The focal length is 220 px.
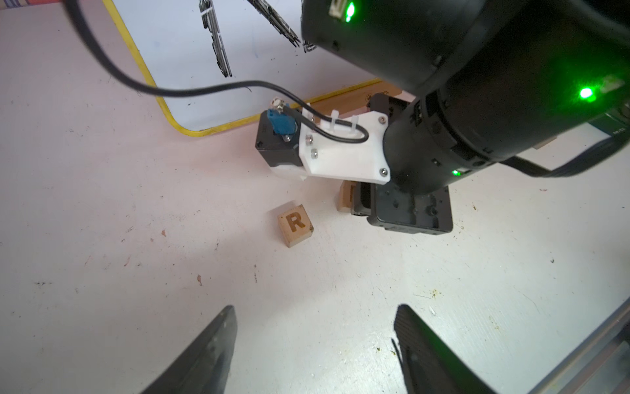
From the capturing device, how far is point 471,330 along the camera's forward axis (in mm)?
240

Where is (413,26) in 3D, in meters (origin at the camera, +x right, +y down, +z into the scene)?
(0.035, -0.057, 0.080)

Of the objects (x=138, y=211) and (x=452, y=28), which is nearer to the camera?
(x=452, y=28)

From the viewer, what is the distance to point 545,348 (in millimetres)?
243

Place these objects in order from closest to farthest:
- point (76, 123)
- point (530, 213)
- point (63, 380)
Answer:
point (63, 380) < point (76, 123) < point (530, 213)

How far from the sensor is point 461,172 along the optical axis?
13.1 cm

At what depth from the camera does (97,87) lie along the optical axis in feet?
0.964

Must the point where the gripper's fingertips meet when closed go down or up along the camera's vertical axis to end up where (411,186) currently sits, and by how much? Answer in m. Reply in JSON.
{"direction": "up", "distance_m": 0.056}

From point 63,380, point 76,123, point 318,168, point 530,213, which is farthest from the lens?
point 530,213

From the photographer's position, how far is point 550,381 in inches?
9.12

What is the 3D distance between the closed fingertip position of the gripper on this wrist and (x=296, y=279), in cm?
14.8

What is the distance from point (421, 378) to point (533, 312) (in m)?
0.288

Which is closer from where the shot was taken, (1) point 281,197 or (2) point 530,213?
(1) point 281,197

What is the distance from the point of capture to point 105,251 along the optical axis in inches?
8.80

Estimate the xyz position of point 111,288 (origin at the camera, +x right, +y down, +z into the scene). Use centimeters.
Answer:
(-19.7, 8.6, 21.2)

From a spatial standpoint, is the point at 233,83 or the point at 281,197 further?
the point at 281,197

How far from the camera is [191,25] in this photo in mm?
180

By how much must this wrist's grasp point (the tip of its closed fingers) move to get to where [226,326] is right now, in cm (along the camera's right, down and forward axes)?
(-3.5, -0.3, -1.0)

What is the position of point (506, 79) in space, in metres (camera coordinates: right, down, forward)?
(0.075, -0.042, 0.087)

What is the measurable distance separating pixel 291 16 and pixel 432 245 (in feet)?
0.921

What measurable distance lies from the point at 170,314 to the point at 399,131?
252 mm

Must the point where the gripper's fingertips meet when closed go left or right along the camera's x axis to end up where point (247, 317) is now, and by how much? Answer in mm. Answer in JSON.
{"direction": "left", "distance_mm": 68}

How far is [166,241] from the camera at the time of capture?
0.769ft

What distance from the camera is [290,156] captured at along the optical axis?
0.519ft

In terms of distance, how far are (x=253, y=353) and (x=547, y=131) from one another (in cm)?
25.5

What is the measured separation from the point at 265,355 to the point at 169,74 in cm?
25.3

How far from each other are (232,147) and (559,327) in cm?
43.9
